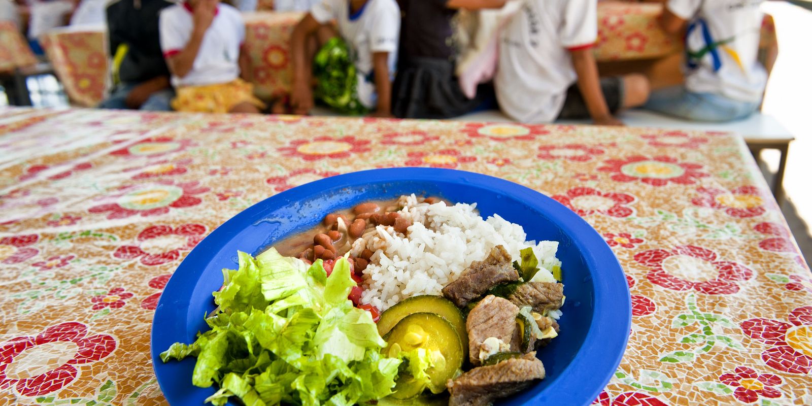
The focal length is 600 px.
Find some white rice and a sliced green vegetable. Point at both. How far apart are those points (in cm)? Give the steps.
White rice: pixel (439, 251), depth ≈ 35.3 cm
Sliced green vegetable: pixel (425, 307), depth ≈ 29.6 cm
Difference across the image ≈ 2.5 cm
Depth difference = 35.3 - 29.6 = 5.7 cm
Total distance = sqrt(difference across the image^2 + depth difference^2) = sqrt(2.5^2 + 5.7^2) = 6.2 cm
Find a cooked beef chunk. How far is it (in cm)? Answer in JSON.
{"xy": [481, 277], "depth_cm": 31.0}
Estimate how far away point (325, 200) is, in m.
0.41
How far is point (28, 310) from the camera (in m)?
0.37
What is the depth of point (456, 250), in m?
0.35
